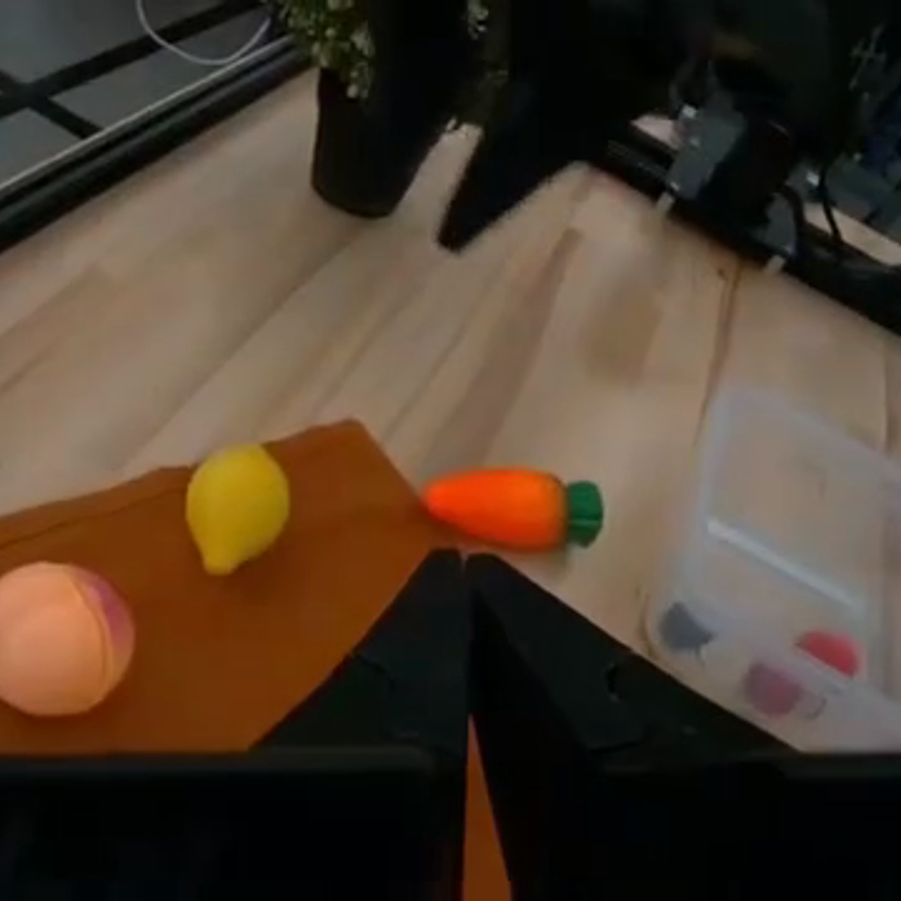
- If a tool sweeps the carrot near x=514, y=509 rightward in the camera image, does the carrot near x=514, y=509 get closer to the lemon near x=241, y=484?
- no
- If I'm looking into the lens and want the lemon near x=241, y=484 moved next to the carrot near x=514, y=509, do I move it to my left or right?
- left
